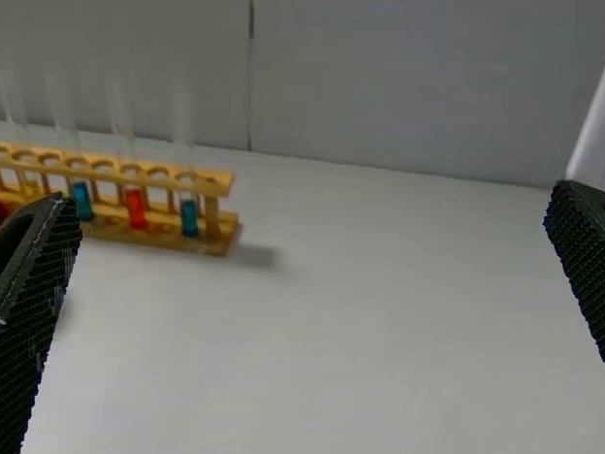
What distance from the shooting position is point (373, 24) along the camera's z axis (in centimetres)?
71.3

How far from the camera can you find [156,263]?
0.651 m

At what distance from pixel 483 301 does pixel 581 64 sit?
28.8 cm

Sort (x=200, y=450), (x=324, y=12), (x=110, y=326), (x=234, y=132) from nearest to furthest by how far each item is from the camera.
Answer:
(x=200, y=450)
(x=110, y=326)
(x=324, y=12)
(x=234, y=132)

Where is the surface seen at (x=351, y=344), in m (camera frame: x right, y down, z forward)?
(0.044, 0.108, 0.582)

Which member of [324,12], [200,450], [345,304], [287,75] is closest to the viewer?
[200,450]

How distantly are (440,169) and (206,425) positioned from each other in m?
0.464

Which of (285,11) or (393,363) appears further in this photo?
(285,11)

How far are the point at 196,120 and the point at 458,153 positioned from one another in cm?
33.7

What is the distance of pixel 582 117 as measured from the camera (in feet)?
2.444

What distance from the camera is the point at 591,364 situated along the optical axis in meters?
0.588

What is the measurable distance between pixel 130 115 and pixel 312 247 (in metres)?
0.329

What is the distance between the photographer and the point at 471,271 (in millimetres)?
680

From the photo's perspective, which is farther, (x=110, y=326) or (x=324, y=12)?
(x=324, y=12)

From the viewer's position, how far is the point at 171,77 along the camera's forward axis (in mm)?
791

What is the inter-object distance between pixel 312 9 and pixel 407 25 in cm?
10.7

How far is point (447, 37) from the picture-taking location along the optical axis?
710 millimetres

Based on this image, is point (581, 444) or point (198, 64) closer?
point (581, 444)

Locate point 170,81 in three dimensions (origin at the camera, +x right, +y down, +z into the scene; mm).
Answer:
(-169, -185, 795)

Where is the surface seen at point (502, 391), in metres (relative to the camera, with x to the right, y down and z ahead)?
(0.172, 0.142, 0.553)

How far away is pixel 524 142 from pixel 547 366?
0.992ft

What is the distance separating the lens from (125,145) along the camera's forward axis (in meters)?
0.832

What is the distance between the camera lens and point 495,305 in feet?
2.098
